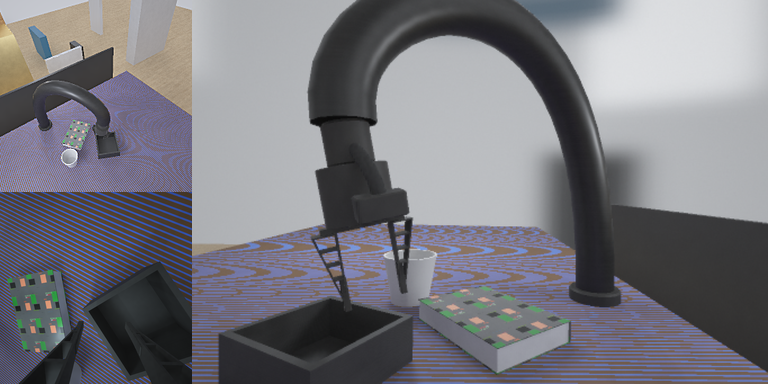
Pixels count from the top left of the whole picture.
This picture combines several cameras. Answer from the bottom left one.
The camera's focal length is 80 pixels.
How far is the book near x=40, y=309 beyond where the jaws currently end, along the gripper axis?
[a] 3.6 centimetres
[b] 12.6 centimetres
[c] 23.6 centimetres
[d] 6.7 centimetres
d
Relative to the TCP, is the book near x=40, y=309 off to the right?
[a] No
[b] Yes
a
